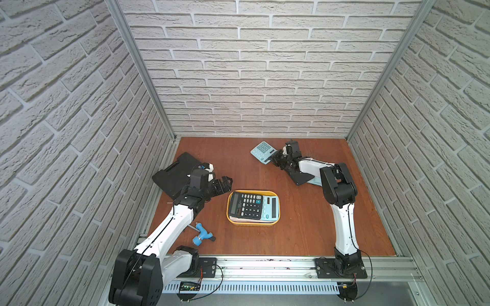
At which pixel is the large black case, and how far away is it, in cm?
(171, 179), 96.5 cm
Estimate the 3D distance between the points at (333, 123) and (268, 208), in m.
0.72
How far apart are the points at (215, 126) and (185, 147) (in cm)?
23.7
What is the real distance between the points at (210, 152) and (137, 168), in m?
0.39
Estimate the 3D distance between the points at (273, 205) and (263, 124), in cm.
55.1
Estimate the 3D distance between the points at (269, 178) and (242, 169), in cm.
16.1
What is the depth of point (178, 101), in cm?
106.3
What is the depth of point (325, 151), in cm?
116.8
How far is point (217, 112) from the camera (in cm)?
112.8
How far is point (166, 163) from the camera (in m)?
1.14
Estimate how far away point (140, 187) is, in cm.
92.0
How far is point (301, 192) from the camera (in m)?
0.98
